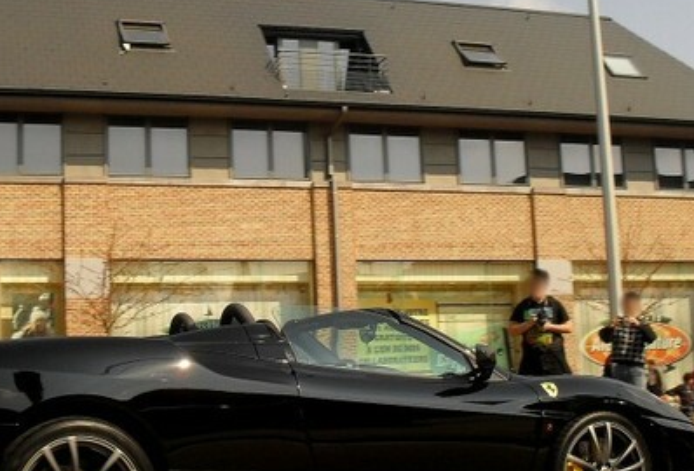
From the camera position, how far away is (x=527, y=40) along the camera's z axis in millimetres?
28225

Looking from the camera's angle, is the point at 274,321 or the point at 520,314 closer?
the point at 274,321

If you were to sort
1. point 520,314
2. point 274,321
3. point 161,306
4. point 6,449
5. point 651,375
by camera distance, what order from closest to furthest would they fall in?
point 6,449, point 274,321, point 520,314, point 651,375, point 161,306

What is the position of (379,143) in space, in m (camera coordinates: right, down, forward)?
(0.70, -1.99, 23.62)

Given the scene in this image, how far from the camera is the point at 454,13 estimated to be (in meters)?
28.6

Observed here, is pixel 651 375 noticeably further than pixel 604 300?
No

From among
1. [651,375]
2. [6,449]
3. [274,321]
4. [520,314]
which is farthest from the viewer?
[651,375]

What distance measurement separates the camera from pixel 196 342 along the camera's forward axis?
497 cm

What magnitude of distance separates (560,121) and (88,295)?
36.1ft

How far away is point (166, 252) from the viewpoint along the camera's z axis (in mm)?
21534

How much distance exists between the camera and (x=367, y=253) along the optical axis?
23040mm

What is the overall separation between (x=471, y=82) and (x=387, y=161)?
3105 millimetres

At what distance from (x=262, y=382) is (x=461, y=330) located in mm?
19252

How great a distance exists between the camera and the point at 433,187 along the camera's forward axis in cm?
2349

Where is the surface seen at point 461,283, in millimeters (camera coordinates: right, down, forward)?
(2492, 1048, 23927)

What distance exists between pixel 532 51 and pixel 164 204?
11.1 meters

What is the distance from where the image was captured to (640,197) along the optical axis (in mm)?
25300

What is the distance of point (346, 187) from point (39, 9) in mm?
8069

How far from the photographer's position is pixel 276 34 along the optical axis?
25.5 m

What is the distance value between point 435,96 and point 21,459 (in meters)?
20.1

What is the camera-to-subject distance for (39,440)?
4.45 m

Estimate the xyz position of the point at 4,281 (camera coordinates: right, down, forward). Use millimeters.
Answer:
(-6625, 895, 20807)

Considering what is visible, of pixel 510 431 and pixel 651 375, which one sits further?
pixel 651 375
